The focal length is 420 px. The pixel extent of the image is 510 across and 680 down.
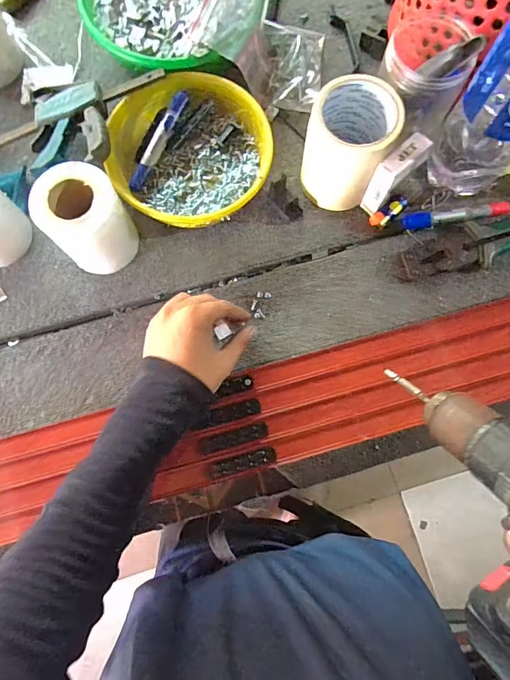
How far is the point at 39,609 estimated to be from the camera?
1.020ft

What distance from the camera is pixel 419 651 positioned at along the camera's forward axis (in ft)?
0.956

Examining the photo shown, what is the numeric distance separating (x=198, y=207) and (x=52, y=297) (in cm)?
20.9

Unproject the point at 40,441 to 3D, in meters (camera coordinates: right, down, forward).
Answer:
(-0.242, 0.114, 0.477)

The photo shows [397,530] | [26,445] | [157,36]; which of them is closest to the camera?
[26,445]

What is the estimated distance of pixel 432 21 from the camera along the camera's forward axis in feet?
1.510

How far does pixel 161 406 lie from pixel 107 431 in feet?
0.173

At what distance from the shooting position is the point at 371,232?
0.544 meters

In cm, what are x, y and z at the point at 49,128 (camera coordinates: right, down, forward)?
(-23.8, -24.5, 49.1)

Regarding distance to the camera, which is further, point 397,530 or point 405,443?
point 397,530

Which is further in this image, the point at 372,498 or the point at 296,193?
the point at 372,498

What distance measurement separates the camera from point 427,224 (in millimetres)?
521

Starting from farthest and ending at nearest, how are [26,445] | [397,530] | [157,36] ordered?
[397,530] > [157,36] > [26,445]

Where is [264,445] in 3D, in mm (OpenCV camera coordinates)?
(10, 119, 478)

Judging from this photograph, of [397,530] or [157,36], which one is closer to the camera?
[157,36]

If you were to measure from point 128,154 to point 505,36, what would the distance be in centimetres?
41.1

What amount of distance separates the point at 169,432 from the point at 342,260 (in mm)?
298

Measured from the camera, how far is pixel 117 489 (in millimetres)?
356

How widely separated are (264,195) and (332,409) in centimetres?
28.3

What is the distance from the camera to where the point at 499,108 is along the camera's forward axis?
403 millimetres

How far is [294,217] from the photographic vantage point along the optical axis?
54.0 centimetres

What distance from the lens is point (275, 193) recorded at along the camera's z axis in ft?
1.773

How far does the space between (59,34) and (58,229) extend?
1.212ft
